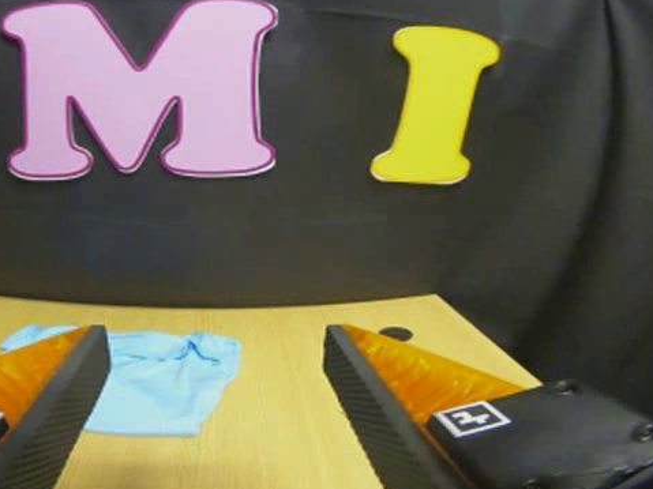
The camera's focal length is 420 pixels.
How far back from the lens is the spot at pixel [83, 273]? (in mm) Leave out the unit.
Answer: 582
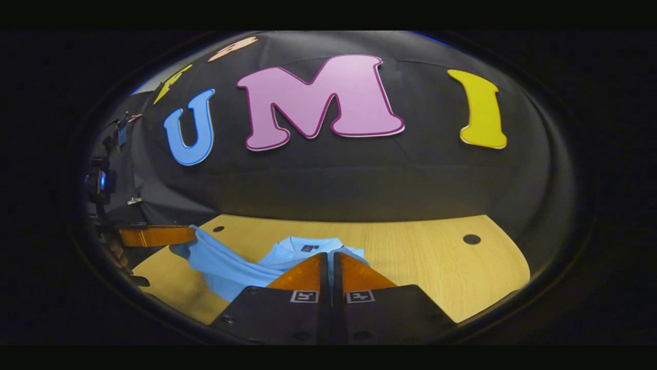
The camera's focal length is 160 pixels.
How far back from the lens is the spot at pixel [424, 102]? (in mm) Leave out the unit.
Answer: 214
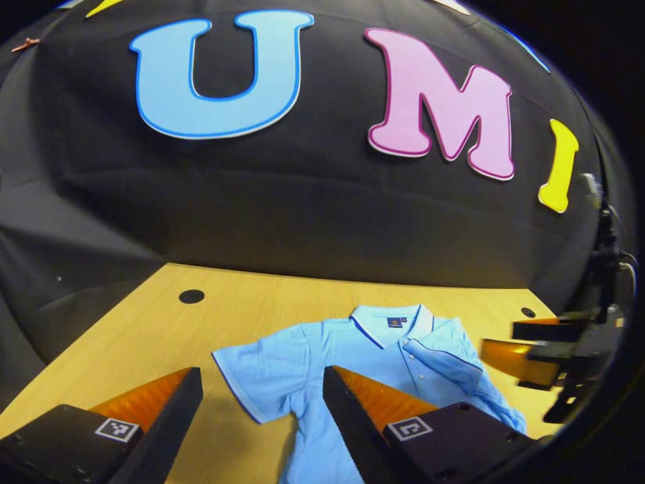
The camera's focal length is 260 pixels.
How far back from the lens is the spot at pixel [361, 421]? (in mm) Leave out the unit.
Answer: 81
